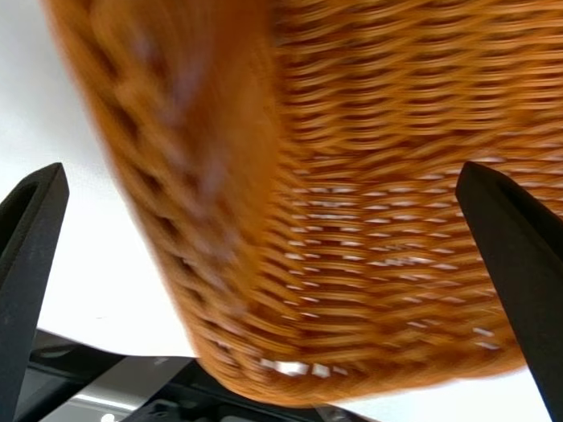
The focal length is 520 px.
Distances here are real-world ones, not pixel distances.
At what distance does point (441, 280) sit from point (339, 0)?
10.0 cm

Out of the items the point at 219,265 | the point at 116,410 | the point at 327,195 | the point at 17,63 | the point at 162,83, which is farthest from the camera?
the point at 116,410

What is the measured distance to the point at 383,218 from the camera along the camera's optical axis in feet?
0.637

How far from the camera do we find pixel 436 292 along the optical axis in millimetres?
184

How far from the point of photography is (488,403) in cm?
44.3

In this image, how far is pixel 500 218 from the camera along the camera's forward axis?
0.359 feet

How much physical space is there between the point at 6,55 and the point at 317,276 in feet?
0.414

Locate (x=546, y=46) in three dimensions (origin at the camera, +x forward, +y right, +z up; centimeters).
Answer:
(19.2, 9.4, 5.9)

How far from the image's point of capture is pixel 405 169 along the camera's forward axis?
0.203 metres

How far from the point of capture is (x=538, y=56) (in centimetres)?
19.4

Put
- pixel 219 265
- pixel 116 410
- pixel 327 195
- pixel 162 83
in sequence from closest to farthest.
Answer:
pixel 162 83 → pixel 219 265 → pixel 327 195 → pixel 116 410

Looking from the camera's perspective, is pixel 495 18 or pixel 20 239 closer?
pixel 20 239

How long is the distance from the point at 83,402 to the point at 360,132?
10.90 inches

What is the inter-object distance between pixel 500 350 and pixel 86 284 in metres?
0.180

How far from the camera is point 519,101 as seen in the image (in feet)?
0.675

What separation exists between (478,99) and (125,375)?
29.2cm

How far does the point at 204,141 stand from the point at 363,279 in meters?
0.099

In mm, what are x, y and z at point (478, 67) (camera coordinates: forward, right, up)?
(192, 70, 52)

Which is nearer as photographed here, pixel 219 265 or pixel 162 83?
pixel 162 83

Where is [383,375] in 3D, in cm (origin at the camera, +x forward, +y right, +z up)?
(17.0, 3.2, -5.3)

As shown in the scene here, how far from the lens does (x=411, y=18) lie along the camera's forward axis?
175 mm

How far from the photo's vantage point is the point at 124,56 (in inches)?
2.83
